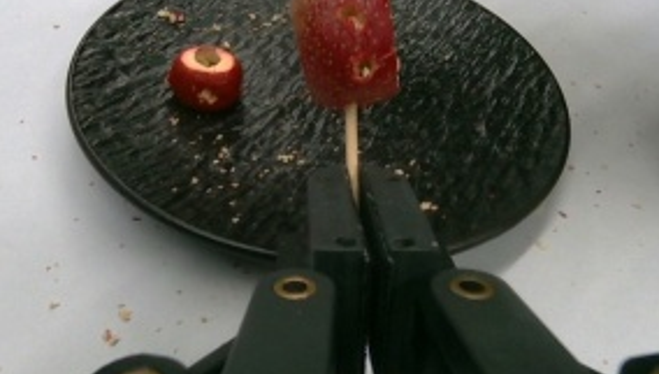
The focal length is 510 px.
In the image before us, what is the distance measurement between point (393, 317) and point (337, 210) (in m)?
0.019

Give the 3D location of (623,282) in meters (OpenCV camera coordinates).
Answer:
(0.106, 0.034, 0.187)

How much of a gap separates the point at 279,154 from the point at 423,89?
0.268ft

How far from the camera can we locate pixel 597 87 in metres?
0.271

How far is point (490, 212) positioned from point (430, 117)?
0.063 m

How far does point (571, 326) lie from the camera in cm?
17.2

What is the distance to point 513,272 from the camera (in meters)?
0.184

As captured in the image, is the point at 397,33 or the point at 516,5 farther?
the point at 516,5

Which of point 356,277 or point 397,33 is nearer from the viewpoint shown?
point 356,277

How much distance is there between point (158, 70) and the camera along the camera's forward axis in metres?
0.217

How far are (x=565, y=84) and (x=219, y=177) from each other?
0.194 metres

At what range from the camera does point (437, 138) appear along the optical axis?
21.3cm

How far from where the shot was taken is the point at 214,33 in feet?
0.797

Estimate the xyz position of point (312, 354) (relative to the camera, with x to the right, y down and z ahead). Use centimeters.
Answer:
(-0.2, 1.9, 5.6)

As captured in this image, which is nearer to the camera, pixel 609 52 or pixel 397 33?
pixel 397 33

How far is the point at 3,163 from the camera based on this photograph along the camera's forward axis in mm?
189

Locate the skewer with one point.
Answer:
[349, 149]

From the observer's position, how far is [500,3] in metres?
0.325
